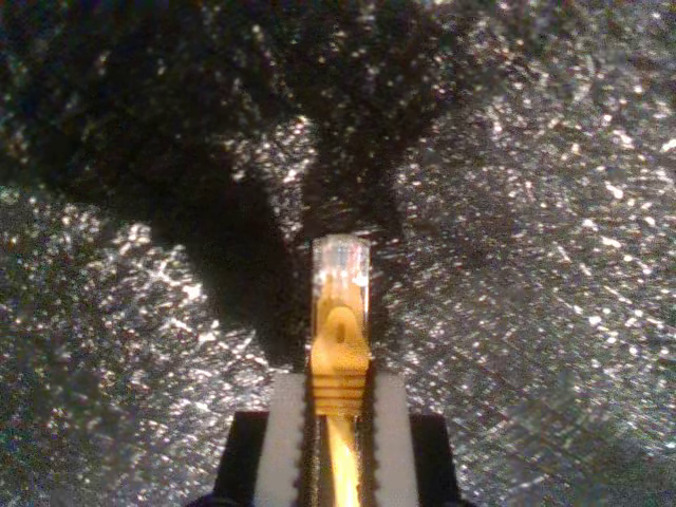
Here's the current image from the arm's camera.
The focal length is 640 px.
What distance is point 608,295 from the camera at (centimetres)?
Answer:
Somewhere near 17 cm.
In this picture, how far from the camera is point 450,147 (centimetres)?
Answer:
Roughly 13 cm from the viewpoint.
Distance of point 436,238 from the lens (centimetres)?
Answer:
Maybe 15 cm.
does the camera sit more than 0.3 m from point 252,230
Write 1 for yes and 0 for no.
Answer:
0
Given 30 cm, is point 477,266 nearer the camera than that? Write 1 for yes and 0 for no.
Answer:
1
